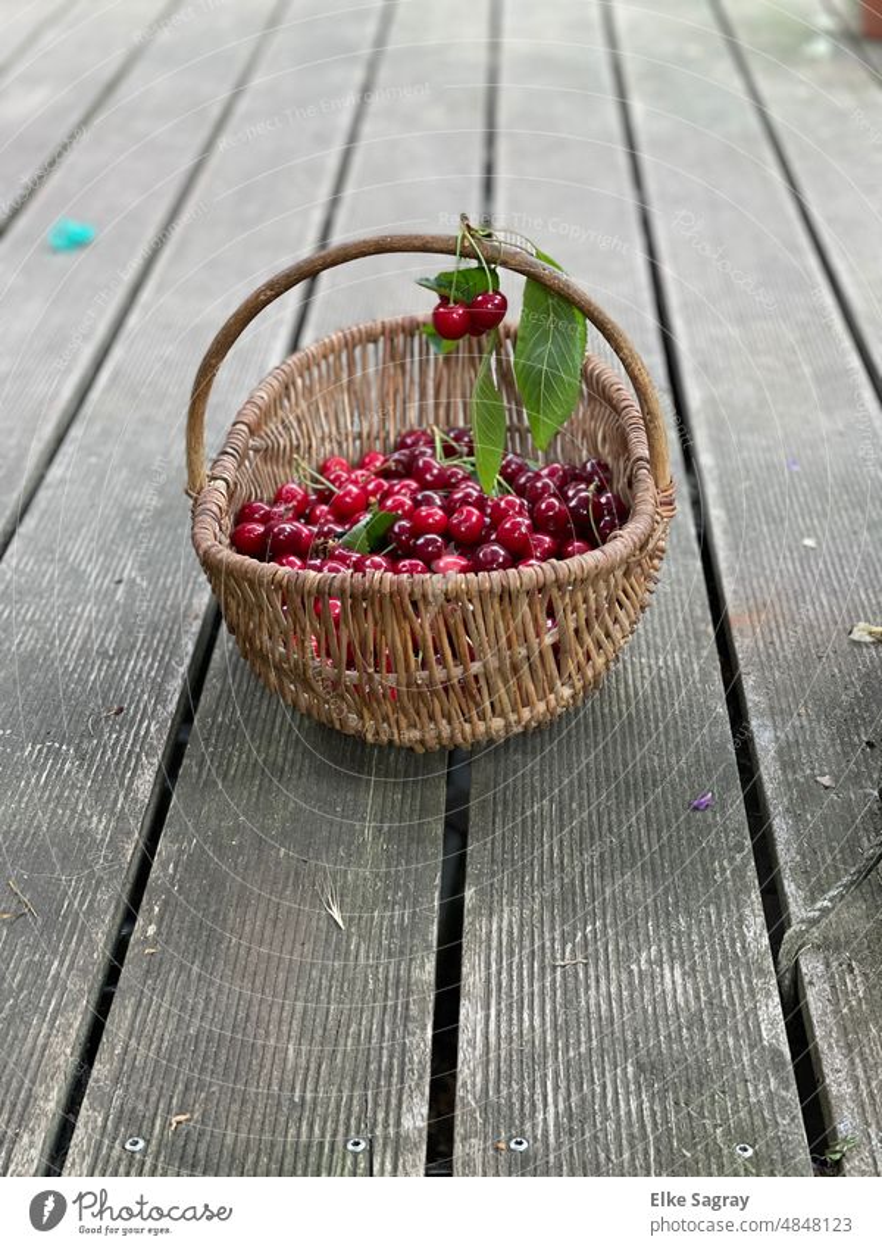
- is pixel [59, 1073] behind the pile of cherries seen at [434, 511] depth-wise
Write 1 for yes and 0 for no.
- 0
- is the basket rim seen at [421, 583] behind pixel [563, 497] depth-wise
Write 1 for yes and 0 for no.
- 0
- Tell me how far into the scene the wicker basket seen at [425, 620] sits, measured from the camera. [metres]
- ~1.031 metres
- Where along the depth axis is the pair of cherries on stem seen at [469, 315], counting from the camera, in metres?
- ~1.136 metres
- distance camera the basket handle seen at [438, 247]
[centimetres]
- ~108.0 centimetres
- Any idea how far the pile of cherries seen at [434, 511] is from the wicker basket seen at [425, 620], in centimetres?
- ~15.4 centimetres
